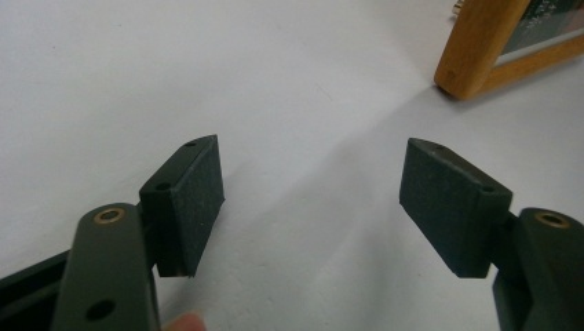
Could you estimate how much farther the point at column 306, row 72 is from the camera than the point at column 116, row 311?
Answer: approximately 10.9cm
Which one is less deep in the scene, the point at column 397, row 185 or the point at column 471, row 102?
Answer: the point at column 397, row 185
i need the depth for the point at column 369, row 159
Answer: approximately 13.2cm
